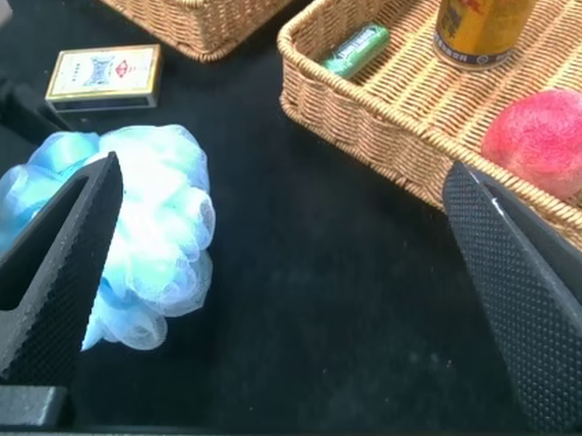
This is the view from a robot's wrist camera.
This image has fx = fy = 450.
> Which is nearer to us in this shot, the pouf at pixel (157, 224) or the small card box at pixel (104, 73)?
The pouf, it seems.
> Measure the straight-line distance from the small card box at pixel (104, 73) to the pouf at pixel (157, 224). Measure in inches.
About 8.6 in, straight-line.
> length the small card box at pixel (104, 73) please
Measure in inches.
It measures roughly 3.9 in.
